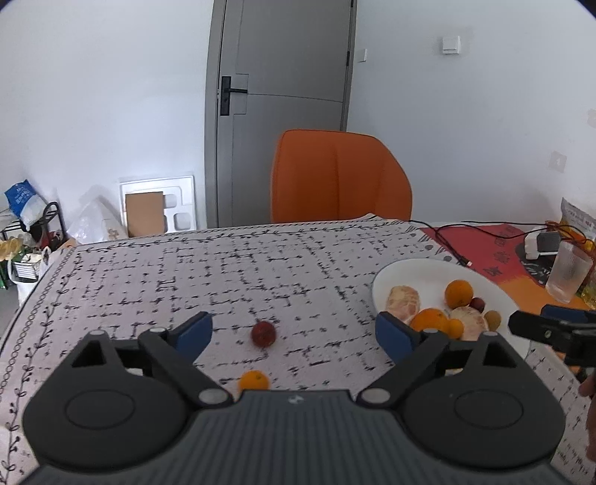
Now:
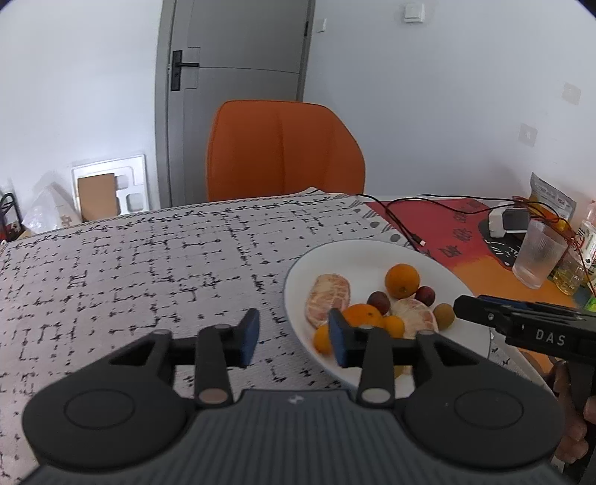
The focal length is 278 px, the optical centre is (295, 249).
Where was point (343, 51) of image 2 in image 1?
[385, 81]
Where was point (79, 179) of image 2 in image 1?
[127, 195]
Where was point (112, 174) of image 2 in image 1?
[160, 192]
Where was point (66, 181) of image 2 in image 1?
[113, 195]
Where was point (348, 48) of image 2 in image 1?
[390, 79]
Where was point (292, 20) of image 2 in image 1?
[334, 49]
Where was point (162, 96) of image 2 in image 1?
[212, 120]
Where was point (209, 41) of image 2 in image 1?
[257, 69]
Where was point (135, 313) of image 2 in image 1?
[234, 315]
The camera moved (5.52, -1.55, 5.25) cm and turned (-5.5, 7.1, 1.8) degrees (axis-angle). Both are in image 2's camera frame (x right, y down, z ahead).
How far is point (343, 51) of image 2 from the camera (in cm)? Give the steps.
Same point in image 1: (385, 81)
Lens distortion: too large to triangulate
Depth by eye ≈ 112.2 cm
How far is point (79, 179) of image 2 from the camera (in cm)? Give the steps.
Same point in image 1: (127, 195)
Lens distortion: too large to triangulate
Depth by eye ≈ 116.1 cm
